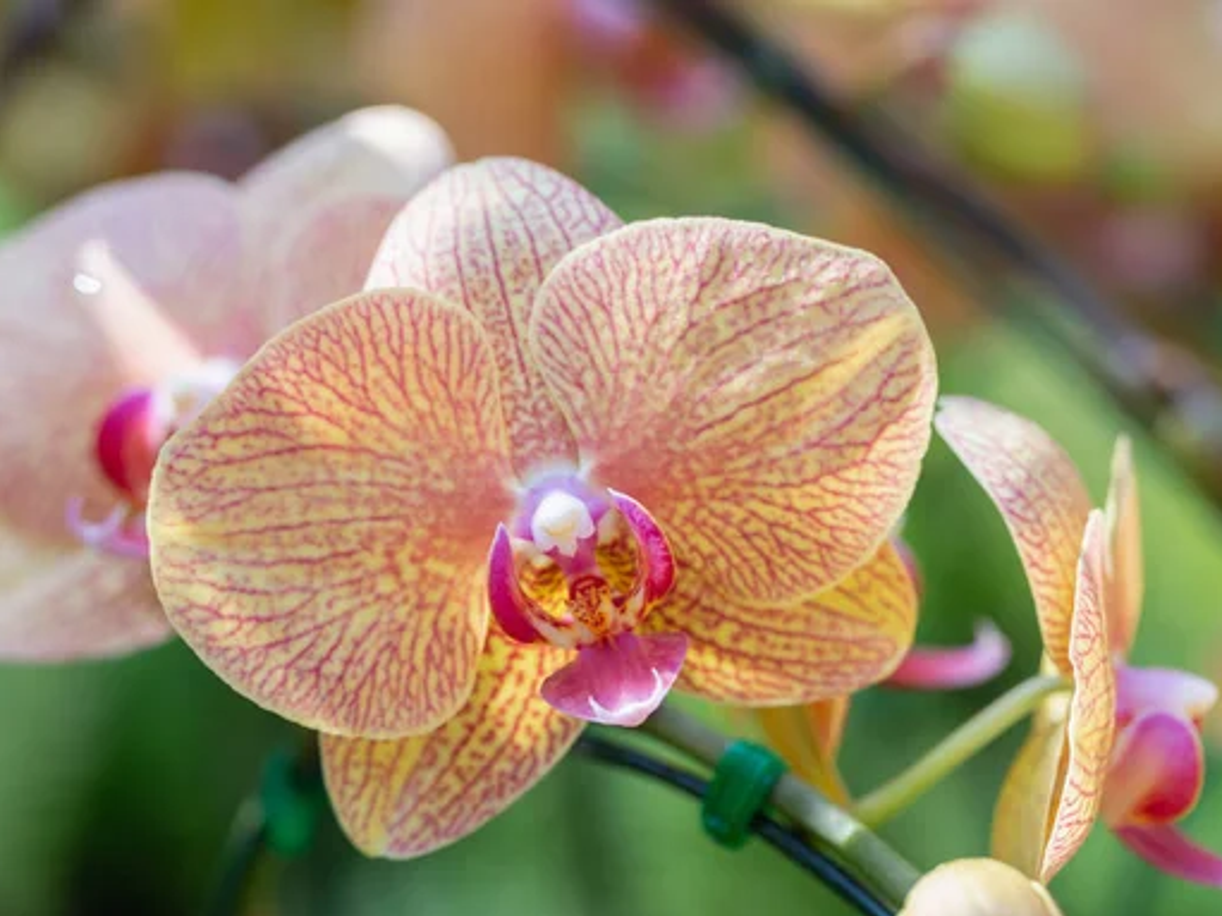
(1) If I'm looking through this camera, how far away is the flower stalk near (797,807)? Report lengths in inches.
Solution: 10.5 in
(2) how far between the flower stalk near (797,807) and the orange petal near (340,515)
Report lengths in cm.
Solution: 5.6 cm
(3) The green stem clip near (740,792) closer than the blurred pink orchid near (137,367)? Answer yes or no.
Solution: Yes
